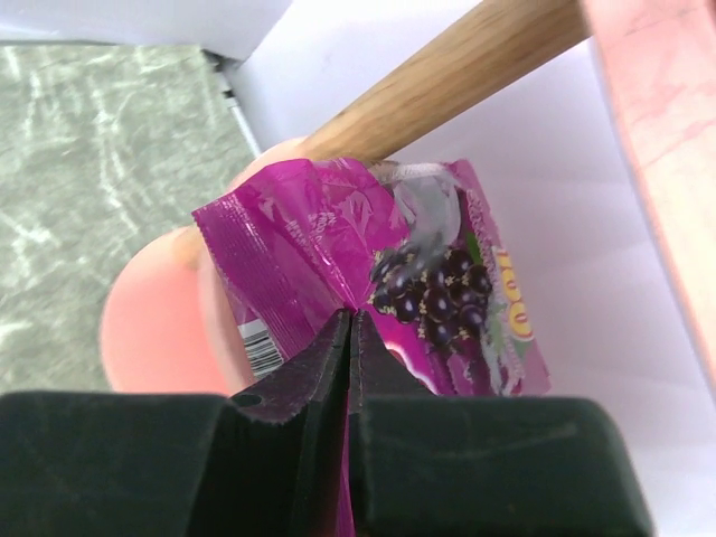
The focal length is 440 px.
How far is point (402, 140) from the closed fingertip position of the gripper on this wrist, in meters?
0.085

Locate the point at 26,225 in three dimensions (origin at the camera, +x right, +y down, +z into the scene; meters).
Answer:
(-0.239, -0.029, 0.305)

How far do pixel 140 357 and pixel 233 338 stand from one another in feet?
0.539

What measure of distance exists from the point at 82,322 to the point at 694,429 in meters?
0.469

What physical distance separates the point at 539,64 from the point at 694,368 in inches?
11.44

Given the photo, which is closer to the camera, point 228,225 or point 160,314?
point 228,225

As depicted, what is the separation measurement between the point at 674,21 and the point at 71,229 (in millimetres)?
370

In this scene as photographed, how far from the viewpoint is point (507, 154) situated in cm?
34.0

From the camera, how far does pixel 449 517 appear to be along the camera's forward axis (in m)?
0.029

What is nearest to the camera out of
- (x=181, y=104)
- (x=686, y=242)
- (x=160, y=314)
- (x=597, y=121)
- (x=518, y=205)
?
(x=686, y=242)

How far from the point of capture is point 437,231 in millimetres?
186

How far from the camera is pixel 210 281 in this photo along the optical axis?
0.618 feet

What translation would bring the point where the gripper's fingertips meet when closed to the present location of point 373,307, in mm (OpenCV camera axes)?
(8, -4, 7)

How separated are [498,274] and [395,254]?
2.51 inches

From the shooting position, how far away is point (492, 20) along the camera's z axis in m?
0.144

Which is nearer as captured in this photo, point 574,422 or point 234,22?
point 574,422

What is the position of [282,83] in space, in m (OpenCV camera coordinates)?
(-0.087, -0.188, 0.451)

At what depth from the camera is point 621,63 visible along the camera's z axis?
72 millimetres

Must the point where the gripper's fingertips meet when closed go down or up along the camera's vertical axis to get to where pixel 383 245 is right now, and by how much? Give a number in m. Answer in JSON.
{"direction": "up", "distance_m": 0.026}

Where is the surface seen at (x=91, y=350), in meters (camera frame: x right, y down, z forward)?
(-0.198, 0.061, 0.313)

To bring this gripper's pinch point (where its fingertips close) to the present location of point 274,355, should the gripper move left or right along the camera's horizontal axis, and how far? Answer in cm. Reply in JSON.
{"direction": "left", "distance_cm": 2.7}

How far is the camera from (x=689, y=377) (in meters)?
0.326

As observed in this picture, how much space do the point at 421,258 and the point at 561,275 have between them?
0.719ft

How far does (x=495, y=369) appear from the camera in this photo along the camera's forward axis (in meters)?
0.190

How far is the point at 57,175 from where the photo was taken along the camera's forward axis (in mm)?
326

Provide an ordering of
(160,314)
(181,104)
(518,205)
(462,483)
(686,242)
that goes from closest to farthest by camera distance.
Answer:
(462,483), (686,242), (160,314), (518,205), (181,104)

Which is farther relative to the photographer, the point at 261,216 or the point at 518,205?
the point at 518,205
